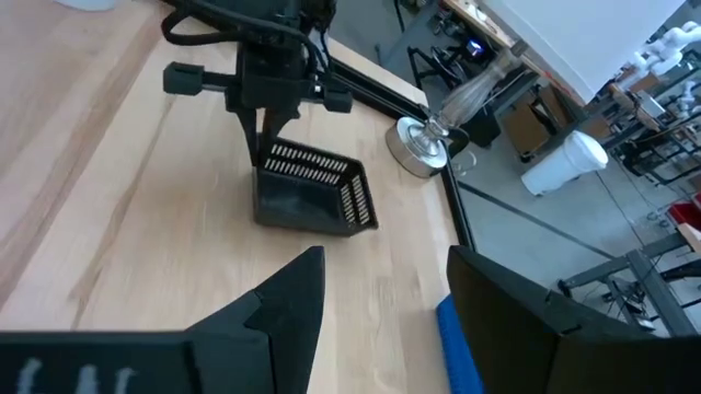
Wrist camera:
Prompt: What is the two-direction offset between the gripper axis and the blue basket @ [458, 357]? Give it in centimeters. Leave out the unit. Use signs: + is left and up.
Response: (-11.8, -27.5)

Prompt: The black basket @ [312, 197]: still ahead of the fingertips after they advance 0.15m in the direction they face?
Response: Yes.

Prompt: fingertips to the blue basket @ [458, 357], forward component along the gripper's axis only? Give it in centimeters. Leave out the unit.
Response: 23.9

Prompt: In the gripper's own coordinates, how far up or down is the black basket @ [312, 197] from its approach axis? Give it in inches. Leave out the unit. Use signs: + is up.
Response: -4.4

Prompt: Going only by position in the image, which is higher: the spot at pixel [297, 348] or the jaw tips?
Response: The jaw tips.

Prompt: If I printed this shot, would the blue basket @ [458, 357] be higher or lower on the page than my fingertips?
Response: Lower.

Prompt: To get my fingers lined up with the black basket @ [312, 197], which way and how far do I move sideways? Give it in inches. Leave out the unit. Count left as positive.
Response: 2.5

